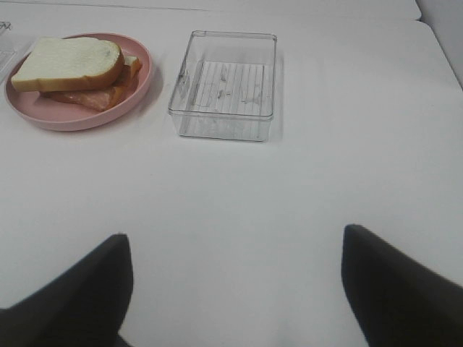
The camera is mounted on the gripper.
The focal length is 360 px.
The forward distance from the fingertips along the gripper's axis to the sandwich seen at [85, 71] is 39.9 cm.
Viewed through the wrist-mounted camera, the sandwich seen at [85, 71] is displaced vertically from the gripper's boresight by 1.0 cm up.
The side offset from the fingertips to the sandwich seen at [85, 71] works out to 18.6 cm left.
